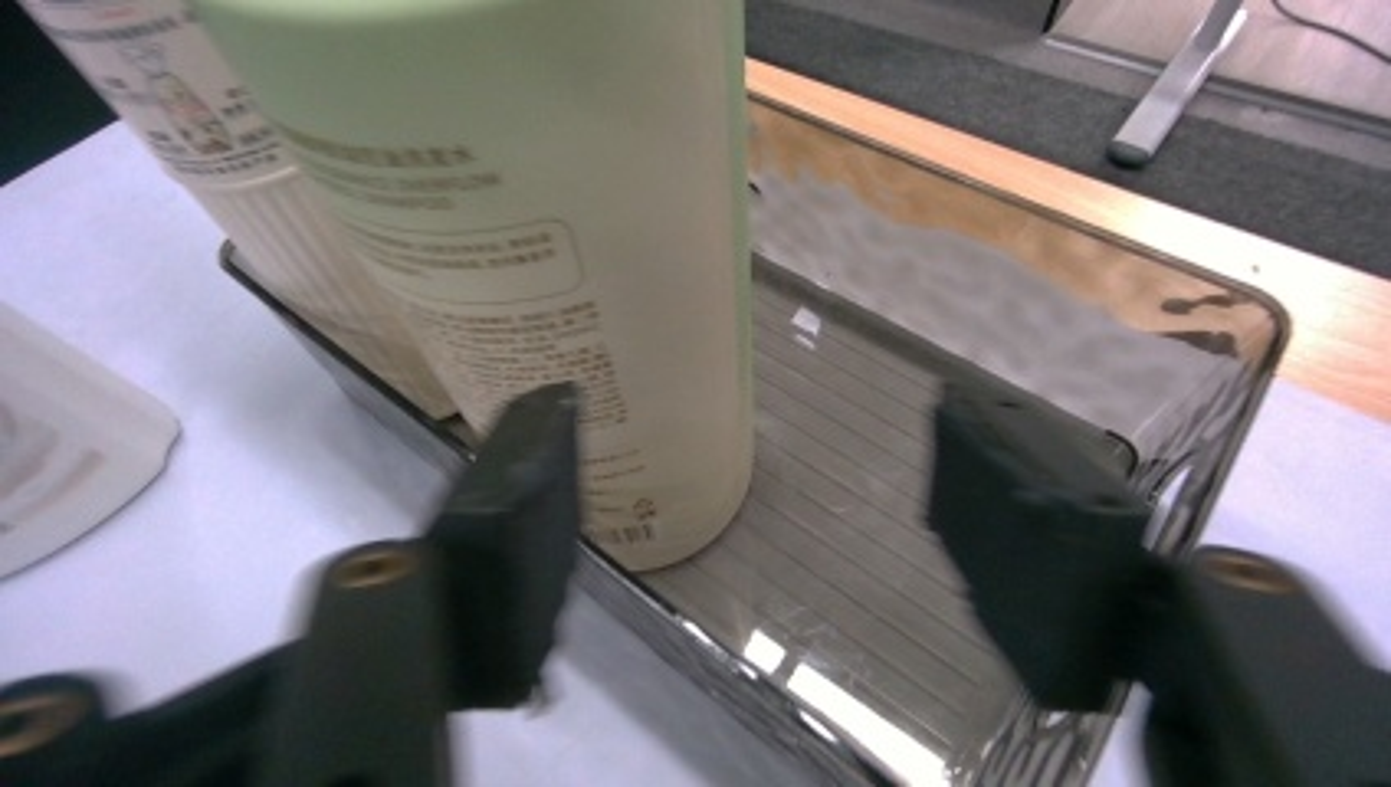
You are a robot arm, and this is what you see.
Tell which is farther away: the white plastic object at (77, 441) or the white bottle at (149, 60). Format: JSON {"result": "white plastic object"}
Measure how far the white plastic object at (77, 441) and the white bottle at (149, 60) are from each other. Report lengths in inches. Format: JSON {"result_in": 6.1}
